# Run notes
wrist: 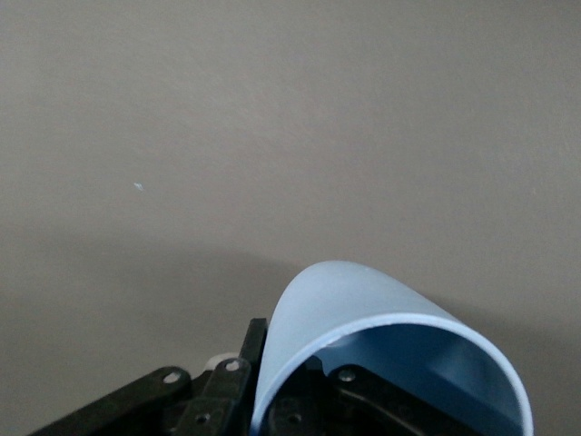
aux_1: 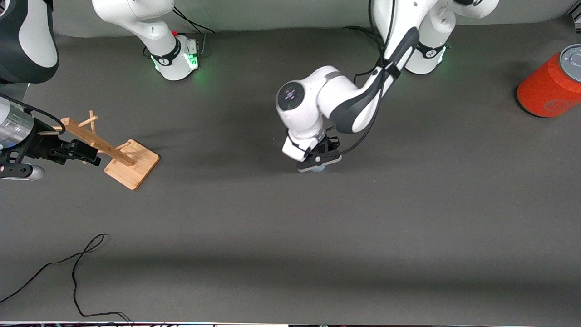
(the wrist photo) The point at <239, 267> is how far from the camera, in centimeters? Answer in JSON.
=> {"result_cm": 31.3}
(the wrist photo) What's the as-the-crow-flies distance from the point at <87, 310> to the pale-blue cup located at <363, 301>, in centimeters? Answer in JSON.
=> {"result_cm": 33.3}
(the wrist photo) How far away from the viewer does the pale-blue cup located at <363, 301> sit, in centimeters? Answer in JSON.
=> {"result_cm": 12.4}
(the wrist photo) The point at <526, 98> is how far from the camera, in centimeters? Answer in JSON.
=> {"result_cm": 25.3}
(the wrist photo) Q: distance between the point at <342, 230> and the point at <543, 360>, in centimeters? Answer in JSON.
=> {"result_cm": 17.7}
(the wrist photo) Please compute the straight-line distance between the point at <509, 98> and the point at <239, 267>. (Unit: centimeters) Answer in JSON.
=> {"result_cm": 25.1}
